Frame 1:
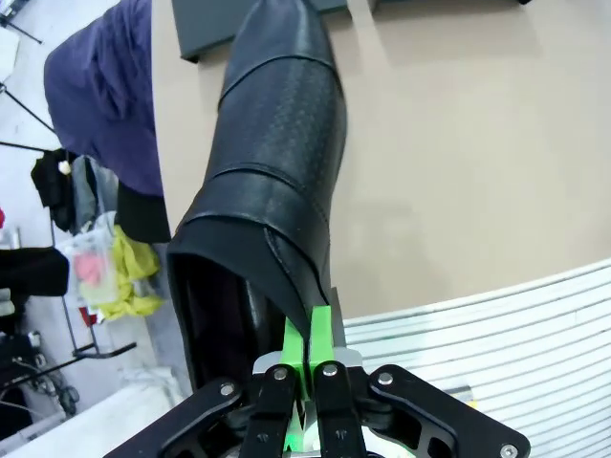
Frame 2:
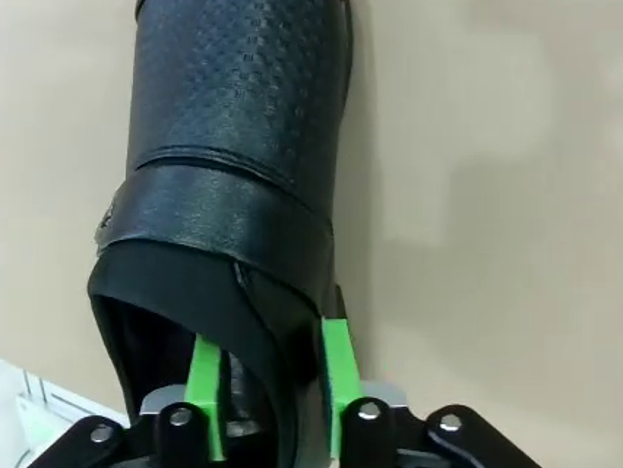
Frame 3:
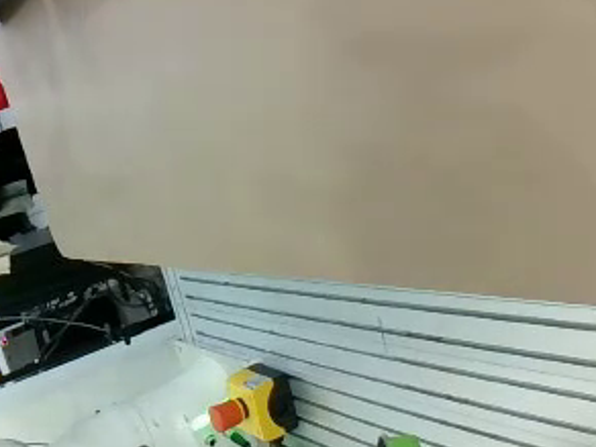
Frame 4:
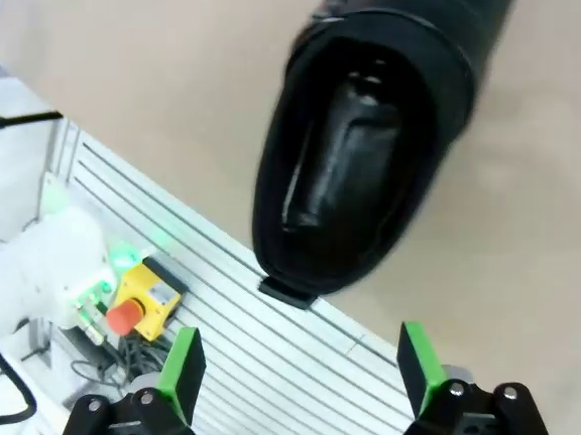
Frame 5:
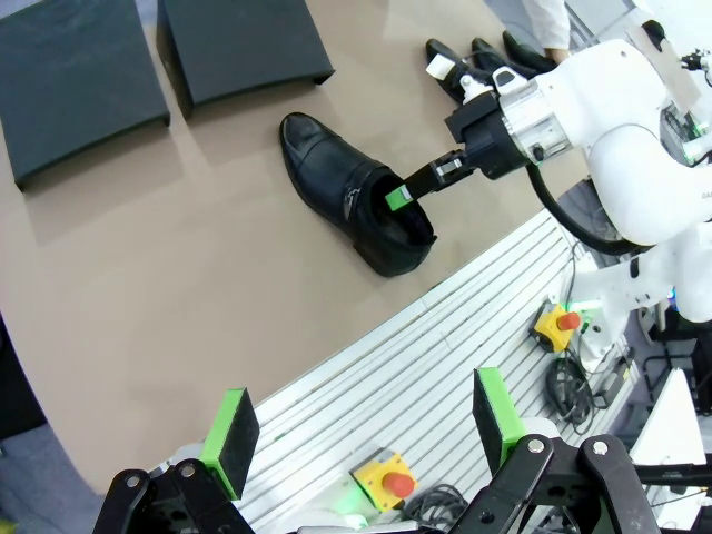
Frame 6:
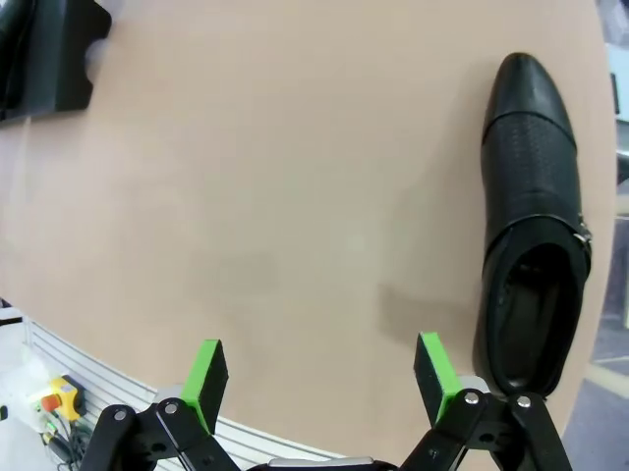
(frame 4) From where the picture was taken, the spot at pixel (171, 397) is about 9.8 cm away.
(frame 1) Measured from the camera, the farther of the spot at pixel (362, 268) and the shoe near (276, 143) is the spot at pixel (362, 268).
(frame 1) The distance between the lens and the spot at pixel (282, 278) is 13.0 cm.
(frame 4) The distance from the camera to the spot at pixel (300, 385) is 46.5 cm.
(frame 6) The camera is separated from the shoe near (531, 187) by 20.1 cm.
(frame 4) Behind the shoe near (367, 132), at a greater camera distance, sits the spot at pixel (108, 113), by 12.7 cm.
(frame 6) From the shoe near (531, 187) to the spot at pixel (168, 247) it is 35.5 cm.
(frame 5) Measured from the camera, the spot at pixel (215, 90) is 45.6 cm away.
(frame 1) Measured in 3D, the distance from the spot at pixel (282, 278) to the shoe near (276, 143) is 6.3 cm.
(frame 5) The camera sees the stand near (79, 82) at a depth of 36.5 cm.
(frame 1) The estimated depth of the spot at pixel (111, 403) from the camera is 129.8 cm.
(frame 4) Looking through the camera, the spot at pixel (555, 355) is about 20.3 cm away.
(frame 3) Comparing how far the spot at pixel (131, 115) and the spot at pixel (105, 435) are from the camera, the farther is the spot at pixel (105, 435).
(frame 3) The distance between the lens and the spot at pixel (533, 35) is 34.4 cm.
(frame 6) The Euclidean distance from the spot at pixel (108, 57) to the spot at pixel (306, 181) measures 38.3 cm.
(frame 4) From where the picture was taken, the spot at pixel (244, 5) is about 20.9 cm away.
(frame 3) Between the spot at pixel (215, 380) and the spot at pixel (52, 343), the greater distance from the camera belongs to the spot at pixel (52, 343).
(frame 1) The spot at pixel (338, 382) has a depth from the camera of 9.8 cm.
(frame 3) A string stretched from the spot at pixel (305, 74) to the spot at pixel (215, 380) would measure 65.6 cm.
